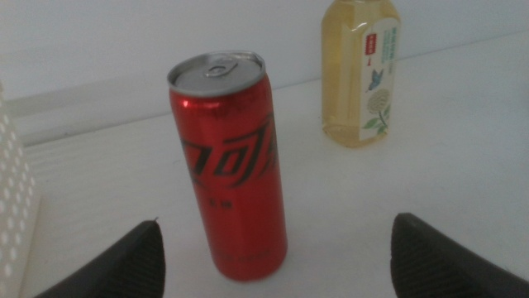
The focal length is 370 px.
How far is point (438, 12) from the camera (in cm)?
55.2
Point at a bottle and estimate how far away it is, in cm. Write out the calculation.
Pixel: (360, 21)
Endpoints: (322, 73), (393, 73)
Size in pixels = 393 - 322 = 71 px
Actual size ≈ 6.4 cm
Distance = focal length × actual size / size in pixels = 370 × 6.4 / 71 = 33.4 cm
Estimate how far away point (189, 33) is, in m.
0.458
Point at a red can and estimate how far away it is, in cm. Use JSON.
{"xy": [219, 83], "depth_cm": 18.2}
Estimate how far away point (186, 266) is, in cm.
27.7
